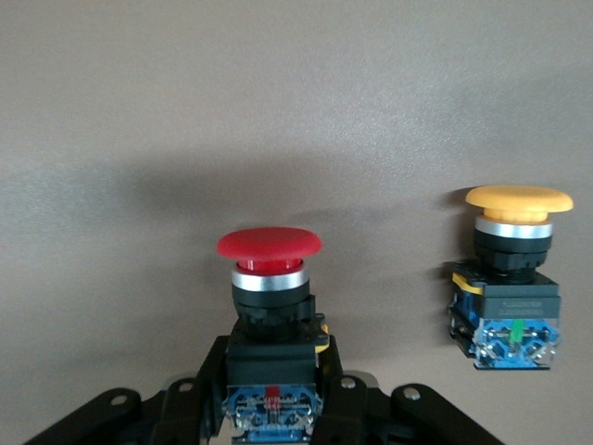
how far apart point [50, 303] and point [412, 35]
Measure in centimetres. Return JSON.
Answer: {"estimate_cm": 21.2}
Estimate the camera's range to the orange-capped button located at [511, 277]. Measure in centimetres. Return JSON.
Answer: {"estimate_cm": 14.8}
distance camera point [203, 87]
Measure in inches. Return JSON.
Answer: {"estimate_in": 6.2}
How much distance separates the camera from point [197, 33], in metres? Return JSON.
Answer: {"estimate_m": 0.154}
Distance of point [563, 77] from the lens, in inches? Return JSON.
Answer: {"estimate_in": 6.2}
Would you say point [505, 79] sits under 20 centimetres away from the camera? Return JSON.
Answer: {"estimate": true}
